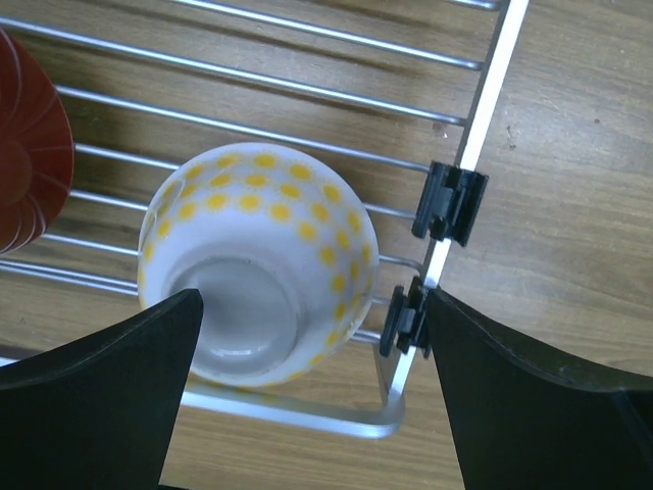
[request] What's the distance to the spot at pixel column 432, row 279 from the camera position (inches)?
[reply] 6.9
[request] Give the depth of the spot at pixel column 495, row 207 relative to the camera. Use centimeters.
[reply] 23.8
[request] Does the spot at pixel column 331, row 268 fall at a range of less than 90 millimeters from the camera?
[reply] no
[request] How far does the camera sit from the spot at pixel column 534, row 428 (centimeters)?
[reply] 7.2
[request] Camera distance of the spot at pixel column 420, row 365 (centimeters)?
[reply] 27.4
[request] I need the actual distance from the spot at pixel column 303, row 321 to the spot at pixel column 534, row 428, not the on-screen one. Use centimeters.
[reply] 9.6
